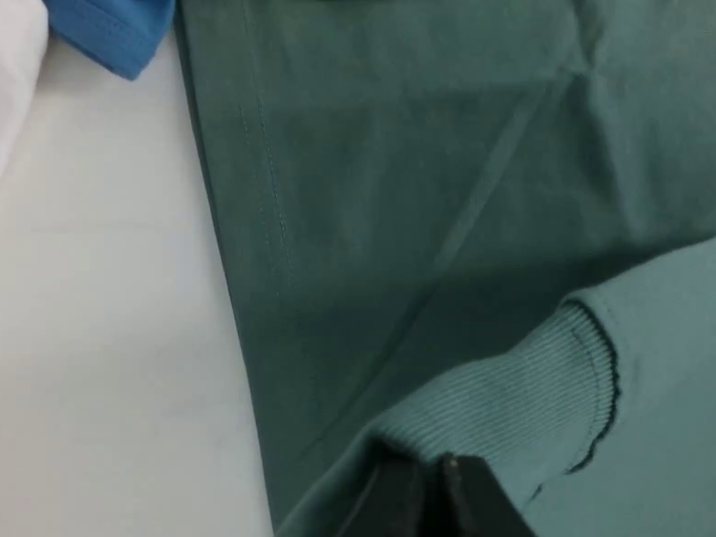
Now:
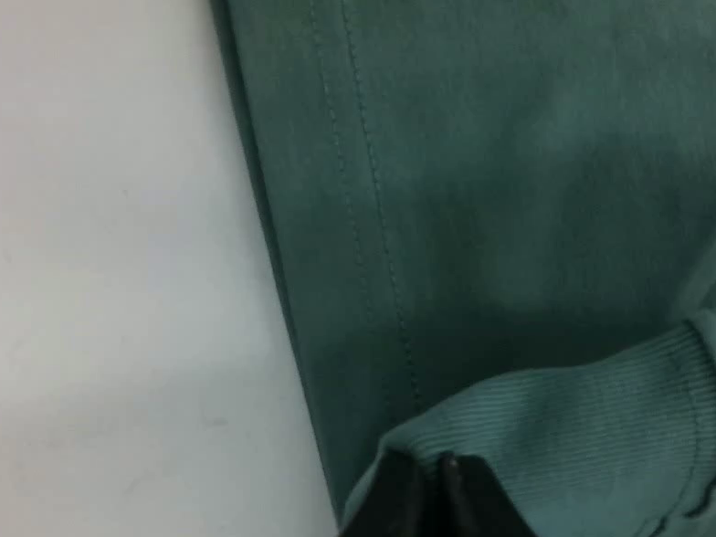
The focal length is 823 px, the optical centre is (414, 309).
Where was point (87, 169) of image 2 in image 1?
[201, 255]
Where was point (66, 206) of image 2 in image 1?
[188, 276]
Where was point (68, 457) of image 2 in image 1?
[179, 422]
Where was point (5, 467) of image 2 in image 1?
[143, 427]
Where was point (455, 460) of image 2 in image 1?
on the gripper
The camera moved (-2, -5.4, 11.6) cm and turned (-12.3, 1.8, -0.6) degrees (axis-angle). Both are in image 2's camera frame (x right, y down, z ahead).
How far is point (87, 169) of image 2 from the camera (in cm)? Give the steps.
Same point in image 1: (201, 255)
Lens distortion: small
With the camera's turn undone = (201, 255) rotated by (12.3, -1.8, 0.6) degrees = (166, 68)
Disparity in y = 68 − 169 = -101 px
Pixels from centre = 68 − 309 = -241 px
Depth = (focal length × move down − pixels from centre × move ahead) ÷ disparity = (823 × (-5.4) − (-241) × 11.6) ÷ (-101) = (-4444.2 − (-2795.6)) ÷ (-101) = -1648.6 ÷ (-101) = 16.3 cm
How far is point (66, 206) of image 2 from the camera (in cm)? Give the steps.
Same point in image 1: (188, 276)
Lens distortion: small
With the camera's turn undone = (188, 276) rotated by (12.3, -1.8, 0.6) degrees = (153, 91)
Disparity in y = 91 − 206 = -115 px
Pixels from centre = 91 − 309 = -218 px
Depth = (focal length × move down − pixels from centre × move ahead) ÷ disparity = (823 × (-5.4) − (-218) × 11.6) ÷ (-115) = (-4444.2 − (-2528.8)) ÷ (-115) = -1915.4 ÷ (-115) = 16.7 cm
